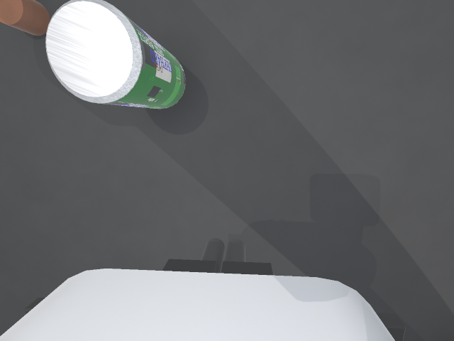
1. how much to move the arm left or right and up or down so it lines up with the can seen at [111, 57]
79 mm left / 115 mm up
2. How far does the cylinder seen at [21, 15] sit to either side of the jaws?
217 mm left
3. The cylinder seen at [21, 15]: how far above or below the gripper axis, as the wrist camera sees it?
181 mm up
